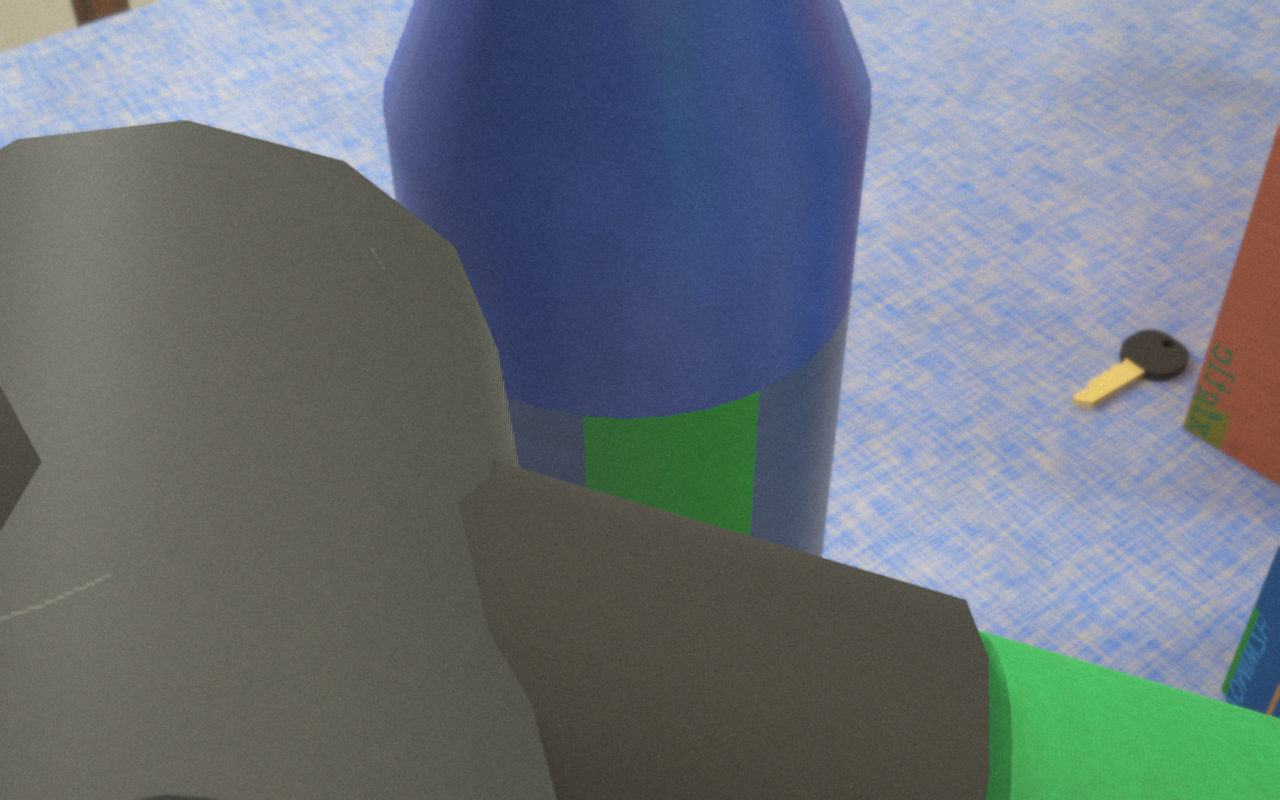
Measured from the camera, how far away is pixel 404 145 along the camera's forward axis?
23.8 centimetres

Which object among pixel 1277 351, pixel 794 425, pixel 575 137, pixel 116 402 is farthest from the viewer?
pixel 1277 351

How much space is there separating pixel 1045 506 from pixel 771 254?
0.750ft

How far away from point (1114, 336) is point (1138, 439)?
1.74 inches

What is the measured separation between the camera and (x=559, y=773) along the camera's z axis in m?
0.13

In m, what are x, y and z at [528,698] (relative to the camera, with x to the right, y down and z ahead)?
(-0.009, 0.024, 0.129)

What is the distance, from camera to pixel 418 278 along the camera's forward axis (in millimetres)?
159

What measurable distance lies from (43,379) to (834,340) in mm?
158

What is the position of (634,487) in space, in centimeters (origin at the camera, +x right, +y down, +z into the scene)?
(-0.1, 1.4, 25.9)

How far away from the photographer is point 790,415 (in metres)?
0.26

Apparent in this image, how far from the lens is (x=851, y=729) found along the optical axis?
0.435 ft

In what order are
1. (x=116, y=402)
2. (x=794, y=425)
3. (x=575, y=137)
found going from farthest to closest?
(x=794, y=425) > (x=575, y=137) > (x=116, y=402)

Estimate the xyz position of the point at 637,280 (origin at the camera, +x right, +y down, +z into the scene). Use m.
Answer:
(0.000, -0.017, 0.230)

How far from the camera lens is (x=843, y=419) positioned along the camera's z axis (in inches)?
18.26

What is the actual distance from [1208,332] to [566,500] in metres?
0.39

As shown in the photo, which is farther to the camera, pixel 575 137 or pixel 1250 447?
pixel 1250 447

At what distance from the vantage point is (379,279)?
152mm

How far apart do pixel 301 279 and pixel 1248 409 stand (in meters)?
0.35

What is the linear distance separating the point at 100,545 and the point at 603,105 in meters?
0.12

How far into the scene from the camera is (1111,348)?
0.48m

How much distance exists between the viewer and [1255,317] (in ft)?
1.38

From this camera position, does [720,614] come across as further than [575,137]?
No
